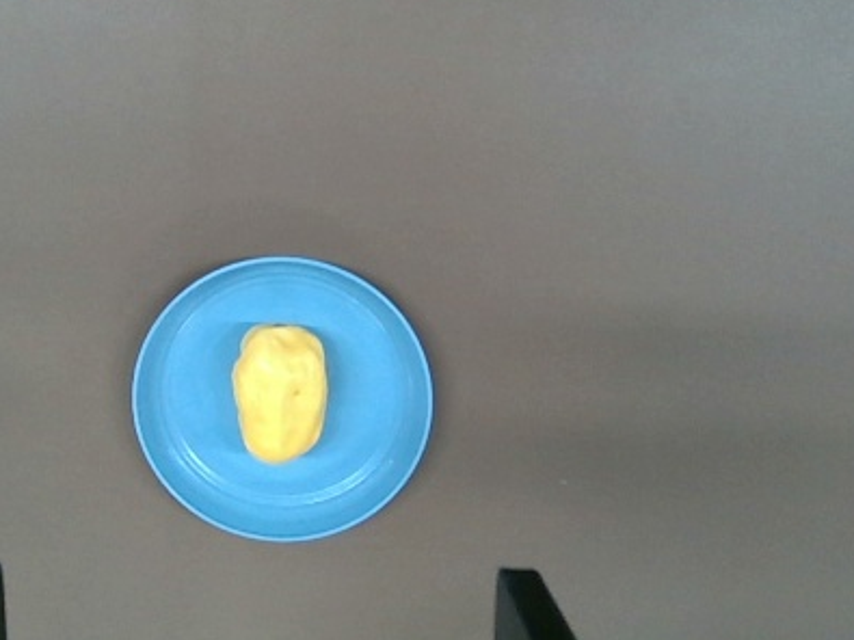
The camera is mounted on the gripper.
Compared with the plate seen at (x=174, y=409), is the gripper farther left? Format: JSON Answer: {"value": false}
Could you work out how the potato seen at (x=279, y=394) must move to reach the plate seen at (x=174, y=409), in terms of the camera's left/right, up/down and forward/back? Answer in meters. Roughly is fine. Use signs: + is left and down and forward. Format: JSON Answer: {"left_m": 0.07, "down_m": 0.02, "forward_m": 0.05}
